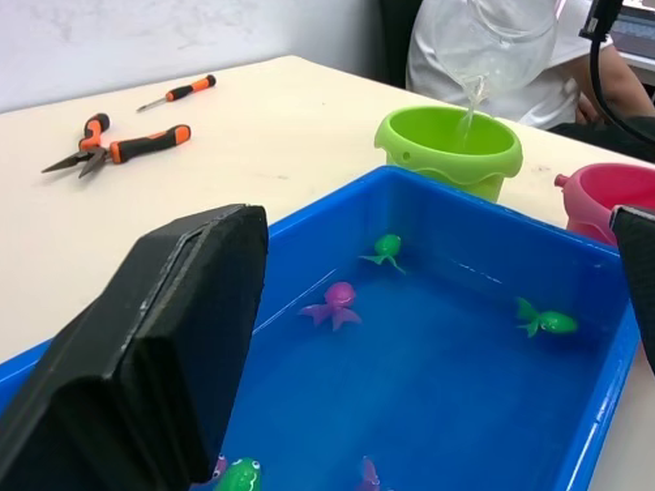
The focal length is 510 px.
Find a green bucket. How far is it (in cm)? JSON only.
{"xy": [429, 150], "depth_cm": 35.5}
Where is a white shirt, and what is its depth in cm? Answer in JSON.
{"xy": [543, 105], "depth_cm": 84.6}
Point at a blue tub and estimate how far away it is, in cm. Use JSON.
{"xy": [479, 421], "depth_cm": 25.5}
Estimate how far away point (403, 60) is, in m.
1.036
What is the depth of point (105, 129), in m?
0.533
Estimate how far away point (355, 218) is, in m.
0.326
